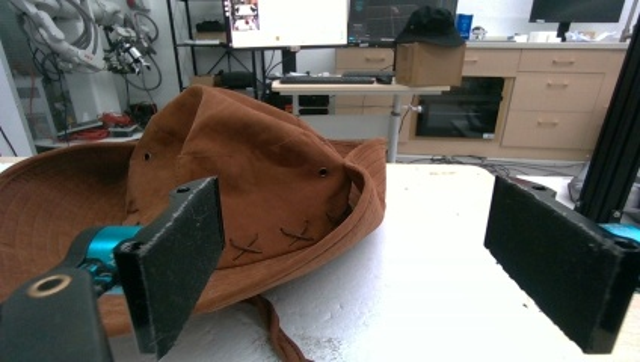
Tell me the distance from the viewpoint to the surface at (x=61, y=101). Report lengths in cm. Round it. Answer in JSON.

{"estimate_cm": 256}

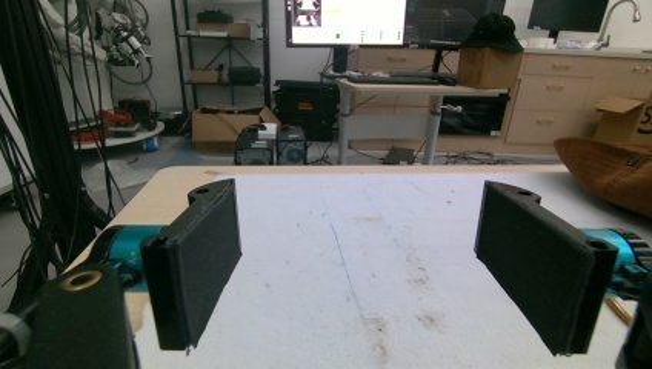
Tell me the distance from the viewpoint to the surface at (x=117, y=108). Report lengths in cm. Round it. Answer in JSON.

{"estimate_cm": 268}

